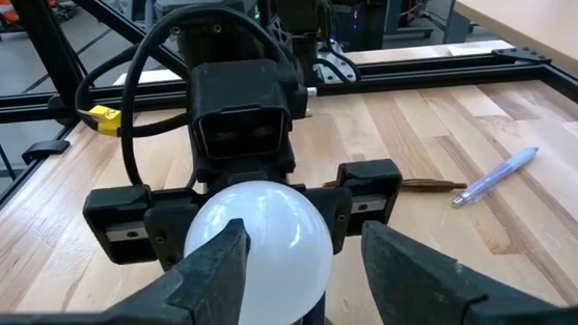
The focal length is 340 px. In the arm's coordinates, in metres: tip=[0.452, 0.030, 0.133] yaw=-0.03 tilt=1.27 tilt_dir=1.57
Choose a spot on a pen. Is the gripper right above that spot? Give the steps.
Pen: at (498, 177)
Spot straight below the gripper: (311, 281)
Offset right in the image ~ 0.202 m
Offset up in the image ~ 0.198 m
Image right, in the arm's axes = (cos(yaw), sin(yaw)) = (cos(-0.03), sin(-0.03)) = (1.000, -0.030)
Image up, in the arm's axes = (-sin(yaw), cos(yaw)) = (0.030, 1.000)
Move = offset right * image right + offset up * image up = 0.202 * (1.000, -0.030) + 0.198 * (0.030, 1.000) = (0.208, 0.192) m
Goal = tip + move = (0.452, 0.030) + (0.208, 0.192) = (0.660, 0.222) m
Length of the move = sqrt(0.208**2 + 0.192**2) = 0.283 m
Lined up (within 0.02 m)? 0.283 >= 0.02, so no
